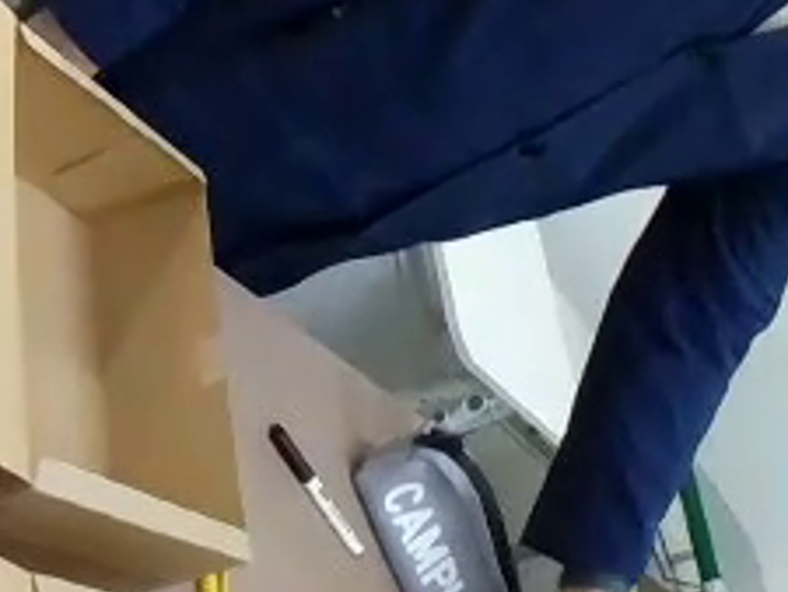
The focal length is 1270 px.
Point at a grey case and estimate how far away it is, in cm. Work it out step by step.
Pixel: (432, 513)
Edge pixels: (393, 571), (502, 522)
Span in pixels = sqrt((502 - 393)^2 + (571 - 522)^2) = 120 px
Actual span: about 10.6 cm
Depth = focal length * actual span / span in pixels = 1270 * 10.6 / 120 = 112.2 cm
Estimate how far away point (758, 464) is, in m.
3.85
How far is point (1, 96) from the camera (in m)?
0.53
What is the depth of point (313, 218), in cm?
94.1
